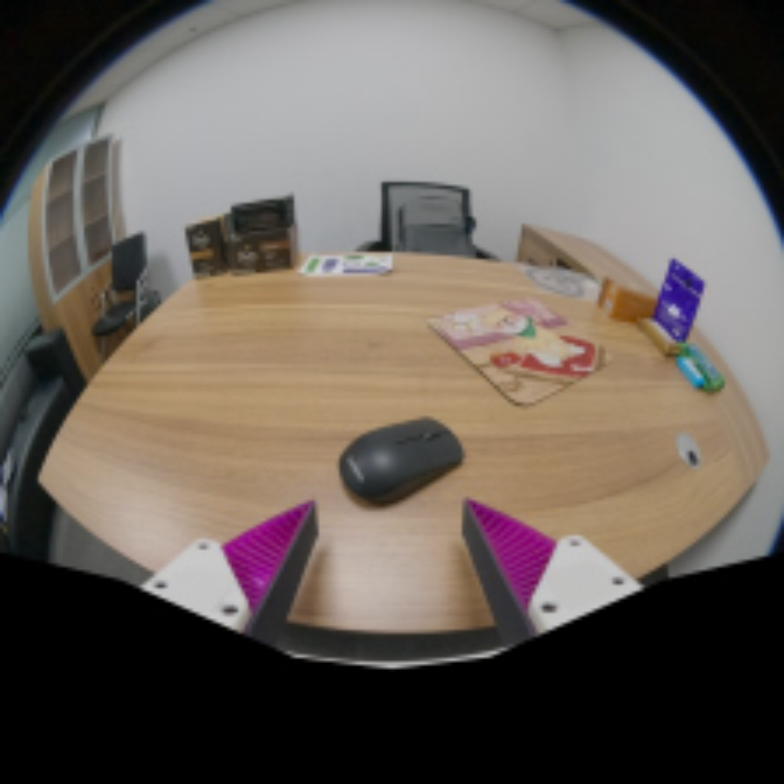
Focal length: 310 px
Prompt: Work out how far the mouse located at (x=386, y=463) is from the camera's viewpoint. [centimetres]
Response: 22.9

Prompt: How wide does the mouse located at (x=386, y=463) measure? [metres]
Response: 0.057

